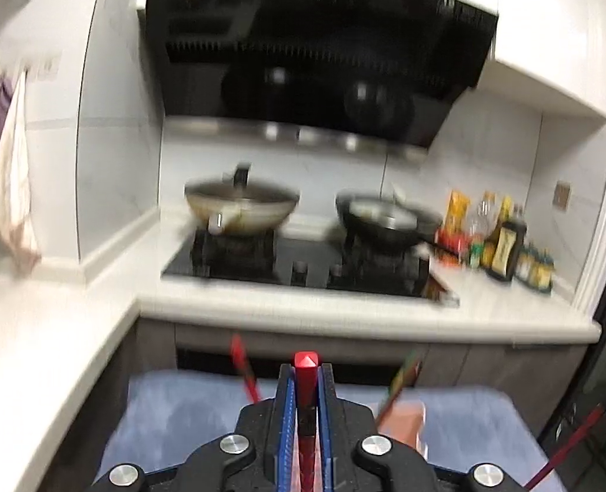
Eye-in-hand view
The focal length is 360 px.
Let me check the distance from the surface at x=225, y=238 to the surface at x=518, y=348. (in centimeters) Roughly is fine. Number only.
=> 88
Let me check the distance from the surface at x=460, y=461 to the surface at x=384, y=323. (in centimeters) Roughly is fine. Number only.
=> 36
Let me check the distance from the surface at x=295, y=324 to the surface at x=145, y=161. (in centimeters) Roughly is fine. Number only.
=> 71
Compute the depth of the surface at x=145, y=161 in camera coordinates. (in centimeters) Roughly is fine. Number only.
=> 104
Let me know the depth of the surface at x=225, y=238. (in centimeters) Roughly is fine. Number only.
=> 100
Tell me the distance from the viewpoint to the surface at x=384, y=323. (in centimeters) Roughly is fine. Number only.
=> 76
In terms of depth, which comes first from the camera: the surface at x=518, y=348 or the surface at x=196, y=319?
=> surface at x=196, y=319
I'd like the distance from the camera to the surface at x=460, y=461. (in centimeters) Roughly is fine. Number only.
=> 45
